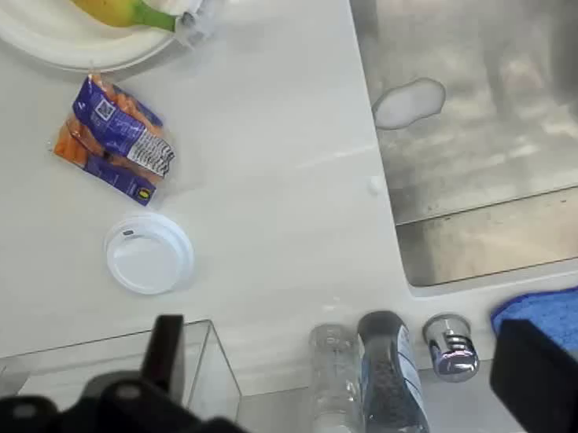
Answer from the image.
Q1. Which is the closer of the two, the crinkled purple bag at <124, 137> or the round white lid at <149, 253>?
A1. The crinkled purple bag is closer to the camera.

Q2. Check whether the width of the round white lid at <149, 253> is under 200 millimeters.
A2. yes

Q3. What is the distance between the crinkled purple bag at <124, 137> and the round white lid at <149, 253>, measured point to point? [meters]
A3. Roughly 0.127 meters in a straight line.

